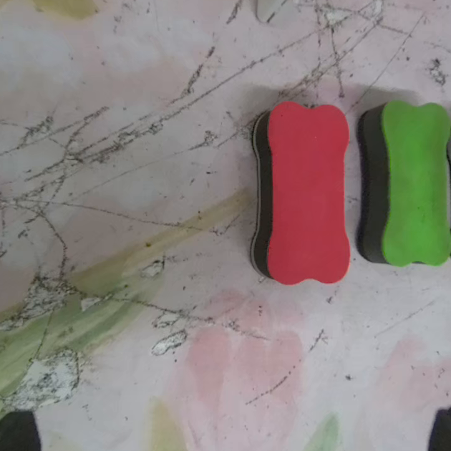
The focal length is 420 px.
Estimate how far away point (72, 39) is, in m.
0.173
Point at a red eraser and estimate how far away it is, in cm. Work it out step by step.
Position in the image: (302, 136)
Endpoints: (259, 193), (344, 193)
Apparent size = 344 - 259 = 85 px
Actual size ~ 3.6 cm
Distance = focal length * actual size / apparent size = 420 * 3.6 / 85 = 17.8 cm
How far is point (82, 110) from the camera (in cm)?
17.3
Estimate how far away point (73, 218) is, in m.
0.171
